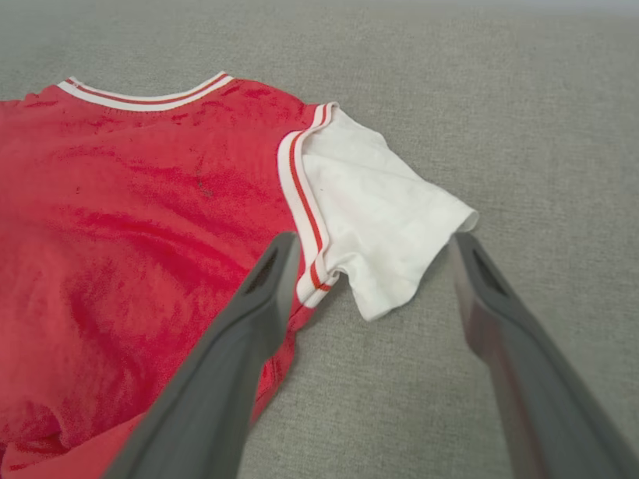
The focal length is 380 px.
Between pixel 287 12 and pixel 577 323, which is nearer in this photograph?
pixel 577 323

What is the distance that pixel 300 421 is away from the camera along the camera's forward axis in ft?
0.642

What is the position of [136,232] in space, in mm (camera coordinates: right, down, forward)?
(-110, -5, 245)

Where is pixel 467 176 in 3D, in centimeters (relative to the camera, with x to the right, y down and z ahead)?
(9.4, -4.0, 22.9)

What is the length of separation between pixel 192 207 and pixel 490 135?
0.652ft

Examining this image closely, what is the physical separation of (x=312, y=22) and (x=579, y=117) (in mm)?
234

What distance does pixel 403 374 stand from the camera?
19.3 centimetres

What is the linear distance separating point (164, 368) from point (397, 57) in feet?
0.873

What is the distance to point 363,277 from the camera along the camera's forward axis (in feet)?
0.617

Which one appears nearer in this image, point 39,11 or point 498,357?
point 498,357

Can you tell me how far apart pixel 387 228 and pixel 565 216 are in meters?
0.112

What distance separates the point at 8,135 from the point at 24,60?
0.370 ft

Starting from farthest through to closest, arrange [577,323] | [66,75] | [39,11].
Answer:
[39,11], [66,75], [577,323]

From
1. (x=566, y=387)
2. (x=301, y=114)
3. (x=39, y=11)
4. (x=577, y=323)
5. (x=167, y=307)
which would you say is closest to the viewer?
(x=566, y=387)

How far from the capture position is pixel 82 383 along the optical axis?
0.639 feet

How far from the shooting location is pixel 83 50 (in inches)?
14.15

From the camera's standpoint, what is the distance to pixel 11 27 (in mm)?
407

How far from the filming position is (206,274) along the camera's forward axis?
23.0 cm

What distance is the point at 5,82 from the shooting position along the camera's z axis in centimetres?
35.3

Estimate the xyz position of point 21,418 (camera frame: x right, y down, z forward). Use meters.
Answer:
(-0.136, 0.082, 0.189)

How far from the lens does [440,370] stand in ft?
0.625

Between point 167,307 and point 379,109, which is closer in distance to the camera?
point 167,307

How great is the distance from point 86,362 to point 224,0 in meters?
0.345
